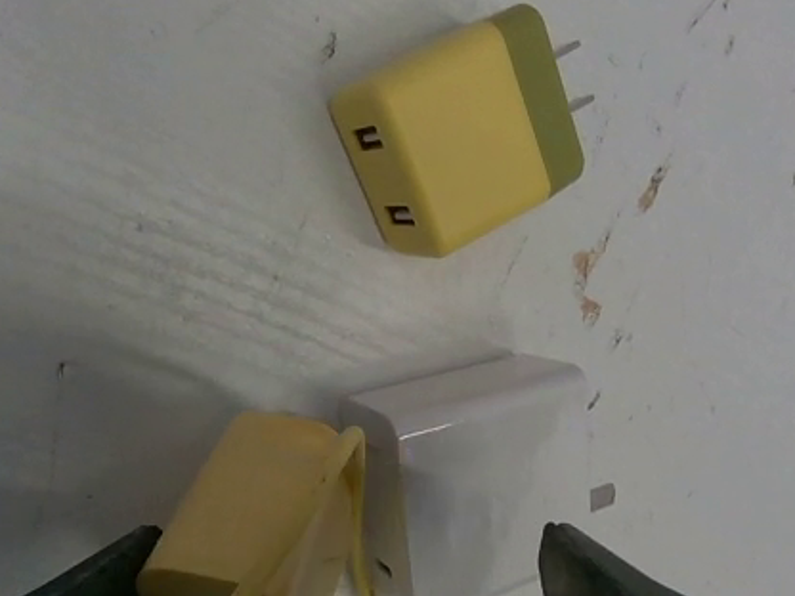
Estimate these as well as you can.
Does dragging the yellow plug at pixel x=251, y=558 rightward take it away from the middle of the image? no
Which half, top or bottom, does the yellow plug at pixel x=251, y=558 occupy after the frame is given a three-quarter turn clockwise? bottom
